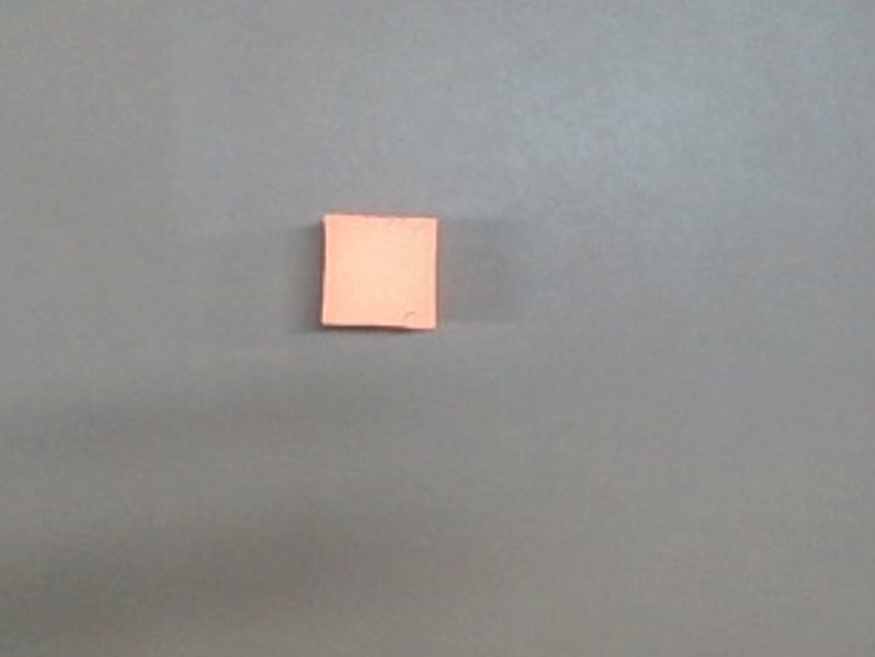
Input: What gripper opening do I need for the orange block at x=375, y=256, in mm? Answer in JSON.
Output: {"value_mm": 59}
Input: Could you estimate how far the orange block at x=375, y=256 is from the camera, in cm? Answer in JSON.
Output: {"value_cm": 60.0}
